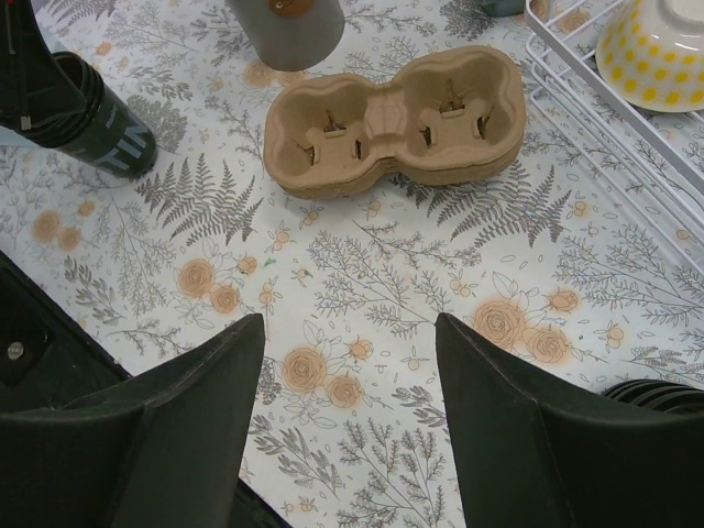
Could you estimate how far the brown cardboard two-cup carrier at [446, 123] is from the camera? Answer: That's 0.383 metres.
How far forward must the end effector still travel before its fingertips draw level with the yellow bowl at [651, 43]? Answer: Estimated 0.262 metres.
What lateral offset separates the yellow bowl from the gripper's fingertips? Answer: Approximately 0.229 metres to the right.
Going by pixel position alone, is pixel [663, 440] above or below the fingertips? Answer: In the camera image, pixel [663, 440] is below the fingertips.
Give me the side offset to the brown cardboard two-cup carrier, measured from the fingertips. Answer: Approximately 0.083 metres to the right.
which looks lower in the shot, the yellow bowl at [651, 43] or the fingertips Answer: In the shot, the fingertips appear lower than the yellow bowl at [651, 43].
